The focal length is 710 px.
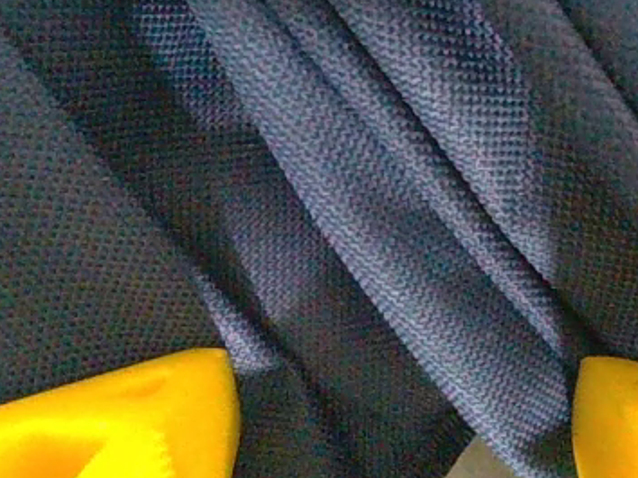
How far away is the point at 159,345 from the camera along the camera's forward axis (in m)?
0.091

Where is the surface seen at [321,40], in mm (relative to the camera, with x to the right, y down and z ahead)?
(0, -22, 78)

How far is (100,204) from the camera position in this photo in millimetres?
88

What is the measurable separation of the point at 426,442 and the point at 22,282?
58 mm

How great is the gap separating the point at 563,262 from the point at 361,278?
0.025 metres

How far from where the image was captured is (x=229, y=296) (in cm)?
9.6

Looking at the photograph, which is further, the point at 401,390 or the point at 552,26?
the point at 401,390

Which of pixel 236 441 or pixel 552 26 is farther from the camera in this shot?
pixel 236 441

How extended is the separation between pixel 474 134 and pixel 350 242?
0.021 metres

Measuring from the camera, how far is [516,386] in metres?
0.092

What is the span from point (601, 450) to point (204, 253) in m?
0.054

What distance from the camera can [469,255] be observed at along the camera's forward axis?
0.090m

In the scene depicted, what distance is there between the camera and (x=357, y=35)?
77 mm

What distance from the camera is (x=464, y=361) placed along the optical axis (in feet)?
0.300

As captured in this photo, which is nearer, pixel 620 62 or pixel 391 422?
pixel 620 62

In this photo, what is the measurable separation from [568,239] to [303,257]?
0.114 feet

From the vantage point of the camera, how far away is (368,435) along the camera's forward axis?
0.103m

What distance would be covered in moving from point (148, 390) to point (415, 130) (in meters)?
0.042

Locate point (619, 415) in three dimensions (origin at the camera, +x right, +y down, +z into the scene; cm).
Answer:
(3.3, 1.9, 7.6)

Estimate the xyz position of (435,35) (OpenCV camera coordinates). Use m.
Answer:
(0.013, -0.023, 0.076)

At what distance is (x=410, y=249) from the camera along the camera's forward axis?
8.9cm
